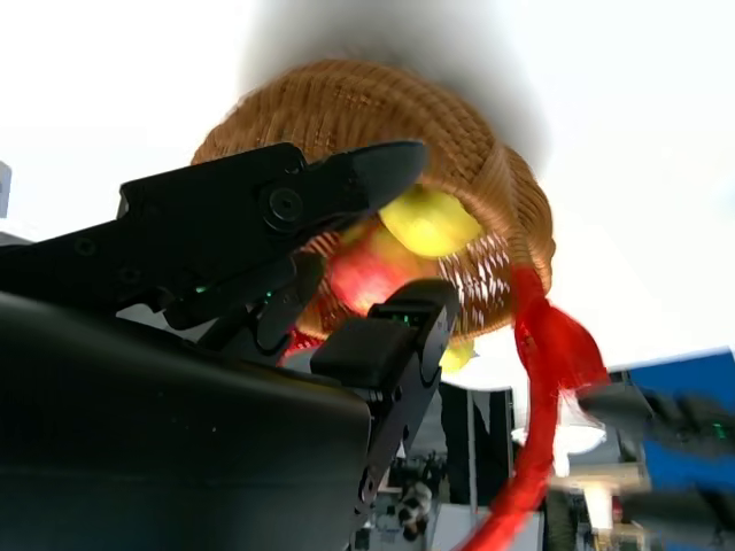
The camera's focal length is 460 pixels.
Find the distance between the surface at 681,238 and the camera. No need to be exact. Write numbers in words. Thirteen inches
Find the distance between the surface at 311,526 and the camera. No need to be exact. Write numbers in words. Three inches
Find the distance between the surface at 325,394 and the camera. No need to be exact. Write numbers in words. Three inches
Find the distance between the surface at 240,127 and the camera. No need to be exact. Write numbers in words. Seven inches
Find the distance between the surface at 298,109 and the camera. No need to be exact. Write numbers in words. Seven inches
